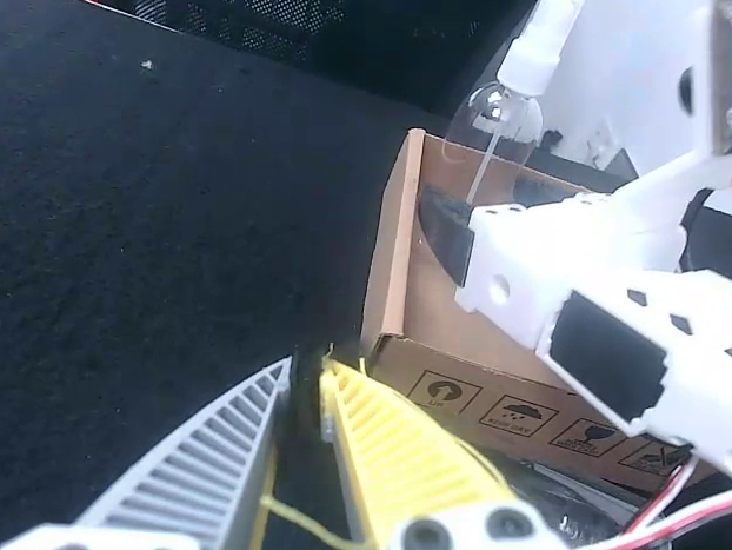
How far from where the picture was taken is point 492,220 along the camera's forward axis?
18.8 cm

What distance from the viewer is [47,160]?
27.8 centimetres

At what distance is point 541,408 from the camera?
8.35 inches

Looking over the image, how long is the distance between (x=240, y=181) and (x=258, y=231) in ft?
0.13

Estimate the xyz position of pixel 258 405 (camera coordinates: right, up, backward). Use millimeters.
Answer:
(-24, -29, -118)

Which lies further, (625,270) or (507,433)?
(507,433)

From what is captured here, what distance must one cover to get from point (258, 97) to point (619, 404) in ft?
1.00

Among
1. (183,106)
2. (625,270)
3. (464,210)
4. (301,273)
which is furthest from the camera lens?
(183,106)

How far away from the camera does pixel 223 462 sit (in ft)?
0.32

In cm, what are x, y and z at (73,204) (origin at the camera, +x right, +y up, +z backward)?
(-14.5, 3.5, -26.3)

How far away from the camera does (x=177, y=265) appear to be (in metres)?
0.26

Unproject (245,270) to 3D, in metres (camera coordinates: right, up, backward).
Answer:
(-0.060, 0.002, -0.266)

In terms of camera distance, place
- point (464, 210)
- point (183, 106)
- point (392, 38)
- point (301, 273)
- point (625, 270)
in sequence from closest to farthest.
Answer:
point (625, 270) → point (464, 210) → point (301, 273) → point (183, 106) → point (392, 38)

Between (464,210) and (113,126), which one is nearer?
(464,210)

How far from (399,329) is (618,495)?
128mm

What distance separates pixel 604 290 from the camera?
158 millimetres

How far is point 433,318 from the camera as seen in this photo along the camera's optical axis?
277mm

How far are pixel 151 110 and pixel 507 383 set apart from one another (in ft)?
0.87

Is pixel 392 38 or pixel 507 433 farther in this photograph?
pixel 392 38

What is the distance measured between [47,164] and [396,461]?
26.2cm

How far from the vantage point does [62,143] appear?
28.9cm

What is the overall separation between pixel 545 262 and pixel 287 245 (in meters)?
0.15

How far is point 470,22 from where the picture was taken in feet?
1.88
